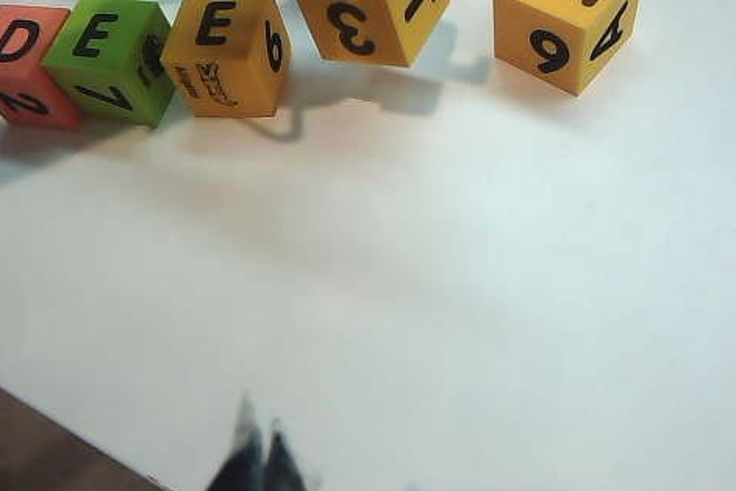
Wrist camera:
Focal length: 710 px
**Find the distance between the green block @ [103, 57] and the camera. [cm]**
approx. 37.7 centimeters

**Do we move right or left to line up with the green block @ [103, 57]?**
left

